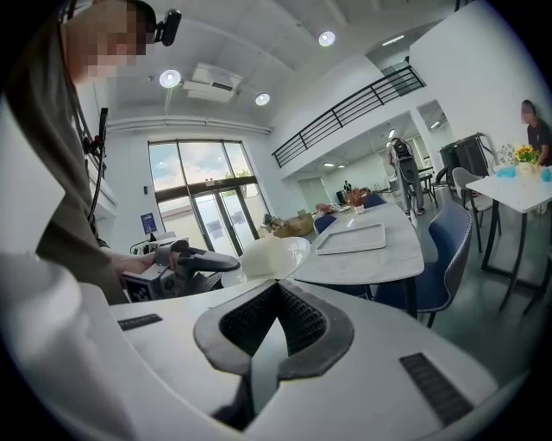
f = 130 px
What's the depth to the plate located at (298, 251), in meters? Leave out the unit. 0.19
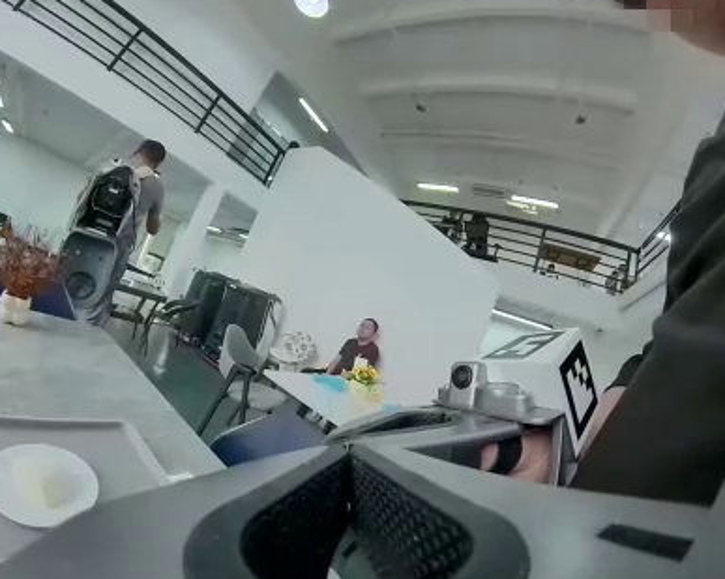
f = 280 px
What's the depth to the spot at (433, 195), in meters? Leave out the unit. 7.43
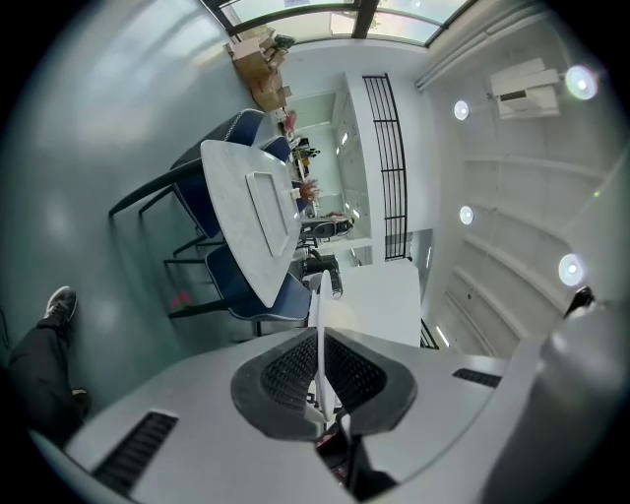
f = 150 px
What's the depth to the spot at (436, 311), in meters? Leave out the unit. 5.73
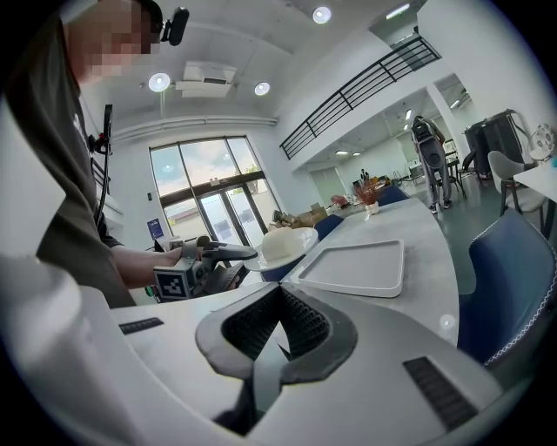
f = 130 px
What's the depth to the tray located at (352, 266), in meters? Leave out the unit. 0.44
